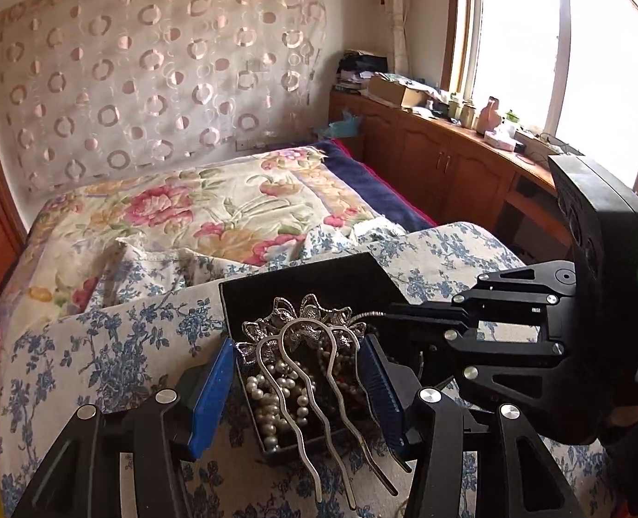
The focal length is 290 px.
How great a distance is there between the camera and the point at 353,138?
5.732 feet

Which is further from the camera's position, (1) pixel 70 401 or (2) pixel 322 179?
(2) pixel 322 179

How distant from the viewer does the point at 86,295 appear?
55.1 centimetres

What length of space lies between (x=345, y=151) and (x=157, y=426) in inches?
56.16

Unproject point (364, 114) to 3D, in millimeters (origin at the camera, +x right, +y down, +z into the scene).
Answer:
(319, -982, 1750)

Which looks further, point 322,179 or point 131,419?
point 322,179

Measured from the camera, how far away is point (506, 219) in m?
1.217

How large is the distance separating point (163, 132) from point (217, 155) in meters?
0.433

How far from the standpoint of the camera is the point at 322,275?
23.0cm

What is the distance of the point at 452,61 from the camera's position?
138.9 centimetres

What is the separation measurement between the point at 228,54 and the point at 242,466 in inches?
79.60

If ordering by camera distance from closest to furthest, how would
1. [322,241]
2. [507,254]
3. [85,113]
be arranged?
[507,254], [322,241], [85,113]

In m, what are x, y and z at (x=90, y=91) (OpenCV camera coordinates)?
(-1.361, -1.060, 1.082)

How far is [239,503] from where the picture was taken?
128mm

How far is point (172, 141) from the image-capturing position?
1.615m

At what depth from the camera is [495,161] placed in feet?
3.542

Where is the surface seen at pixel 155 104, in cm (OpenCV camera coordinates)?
(-101.5, -100.6, 139.6)

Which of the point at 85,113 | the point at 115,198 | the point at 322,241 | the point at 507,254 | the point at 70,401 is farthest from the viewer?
the point at 85,113

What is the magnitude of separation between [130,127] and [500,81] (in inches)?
94.36

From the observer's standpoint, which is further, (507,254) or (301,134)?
(301,134)

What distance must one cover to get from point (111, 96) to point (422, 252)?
75.35 inches

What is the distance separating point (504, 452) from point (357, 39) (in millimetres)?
2460

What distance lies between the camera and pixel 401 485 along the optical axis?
14.6cm
